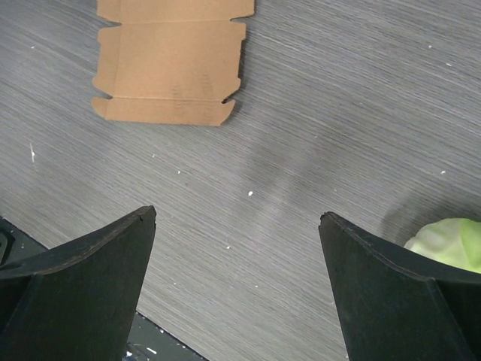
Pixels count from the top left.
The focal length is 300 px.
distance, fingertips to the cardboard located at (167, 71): 22 centimeters.
